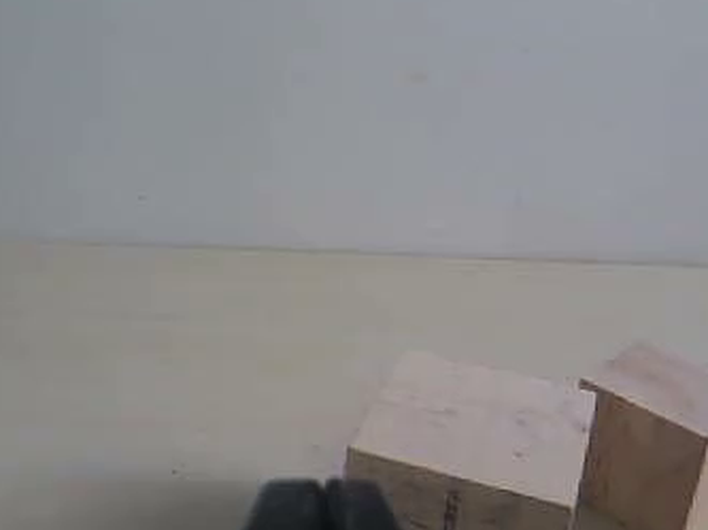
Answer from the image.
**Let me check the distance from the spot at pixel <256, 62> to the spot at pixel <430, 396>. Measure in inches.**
Somewhere around 12.7 inches.

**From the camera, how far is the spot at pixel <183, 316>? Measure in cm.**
Maybe 61.0 centimeters.

